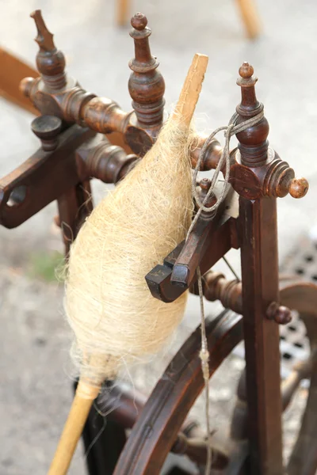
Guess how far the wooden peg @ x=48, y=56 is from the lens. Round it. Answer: 1.20 m
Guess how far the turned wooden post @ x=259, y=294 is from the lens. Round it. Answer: 1.22 m
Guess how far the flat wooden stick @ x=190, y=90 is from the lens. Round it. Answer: 1.08 m
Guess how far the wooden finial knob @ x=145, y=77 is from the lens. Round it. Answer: 1.10 m
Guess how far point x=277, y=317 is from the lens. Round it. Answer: 1.23 m
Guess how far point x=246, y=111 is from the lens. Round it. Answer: 1.04 m
